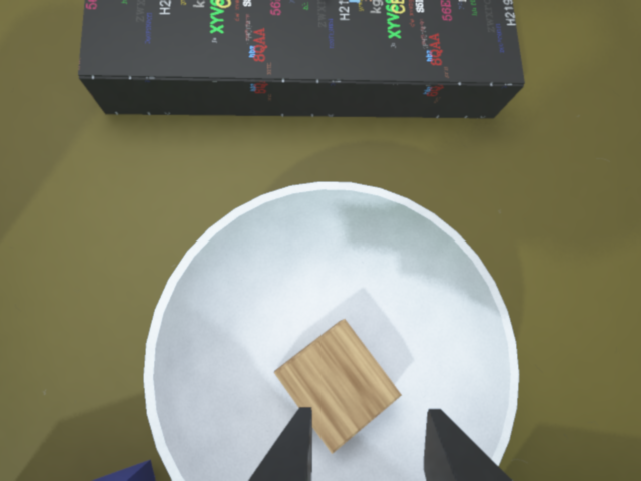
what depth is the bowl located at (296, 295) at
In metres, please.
About 0.209 m.
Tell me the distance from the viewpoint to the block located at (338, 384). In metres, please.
About 0.182 m.
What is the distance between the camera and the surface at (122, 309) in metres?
About 0.205 m.
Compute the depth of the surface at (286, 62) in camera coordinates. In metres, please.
About 0.205 m.
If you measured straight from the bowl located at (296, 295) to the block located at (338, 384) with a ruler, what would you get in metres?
About 0.046 m.
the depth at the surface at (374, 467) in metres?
About 0.186 m.
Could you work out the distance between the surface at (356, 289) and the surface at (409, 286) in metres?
About 0.024 m.
